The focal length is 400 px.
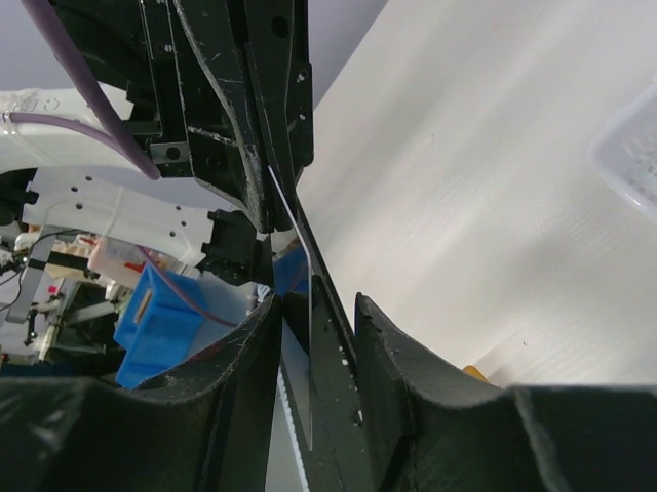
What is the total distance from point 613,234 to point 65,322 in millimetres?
3185

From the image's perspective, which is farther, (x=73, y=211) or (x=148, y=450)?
(x=73, y=211)

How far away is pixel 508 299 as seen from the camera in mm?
340

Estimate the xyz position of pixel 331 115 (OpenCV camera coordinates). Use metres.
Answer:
(0.004, -0.224, 0.669)

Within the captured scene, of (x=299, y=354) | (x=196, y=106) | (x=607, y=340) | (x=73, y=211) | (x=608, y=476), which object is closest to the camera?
(x=608, y=476)

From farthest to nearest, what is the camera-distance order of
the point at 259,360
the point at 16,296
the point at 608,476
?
the point at 16,296 > the point at 259,360 > the point at 608,476

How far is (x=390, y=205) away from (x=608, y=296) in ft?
0.842

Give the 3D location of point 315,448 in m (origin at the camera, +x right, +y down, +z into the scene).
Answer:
(-0.015, 0.228, 0.458)

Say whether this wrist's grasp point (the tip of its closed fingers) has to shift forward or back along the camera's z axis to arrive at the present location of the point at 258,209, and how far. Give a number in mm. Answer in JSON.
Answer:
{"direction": "back", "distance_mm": 18}

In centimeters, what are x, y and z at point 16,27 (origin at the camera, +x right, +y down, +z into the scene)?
(-44.9, -32.1, 57.5)

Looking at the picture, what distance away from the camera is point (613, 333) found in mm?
274

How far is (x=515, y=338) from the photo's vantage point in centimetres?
32.6

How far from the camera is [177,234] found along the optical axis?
0.486 metres

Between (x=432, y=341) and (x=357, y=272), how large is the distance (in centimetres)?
14.6

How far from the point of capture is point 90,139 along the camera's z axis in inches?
12.14

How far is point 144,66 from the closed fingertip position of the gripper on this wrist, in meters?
0.188

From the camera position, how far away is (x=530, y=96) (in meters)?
0.381

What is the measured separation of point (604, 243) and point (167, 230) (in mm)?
439

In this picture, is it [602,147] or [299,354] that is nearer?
[299,354]

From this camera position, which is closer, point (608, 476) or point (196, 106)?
point (608, 476)

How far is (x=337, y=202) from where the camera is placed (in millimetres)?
581

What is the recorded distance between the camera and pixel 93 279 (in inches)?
56.73

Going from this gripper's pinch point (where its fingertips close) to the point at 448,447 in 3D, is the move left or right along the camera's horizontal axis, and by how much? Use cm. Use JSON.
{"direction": "right", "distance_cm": 1.9}

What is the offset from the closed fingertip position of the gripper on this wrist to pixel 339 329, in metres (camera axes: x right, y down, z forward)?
(0.017, 0.078, 0.346)

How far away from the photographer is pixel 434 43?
0.514m

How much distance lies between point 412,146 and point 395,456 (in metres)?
0.462

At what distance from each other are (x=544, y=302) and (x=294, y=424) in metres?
0.333
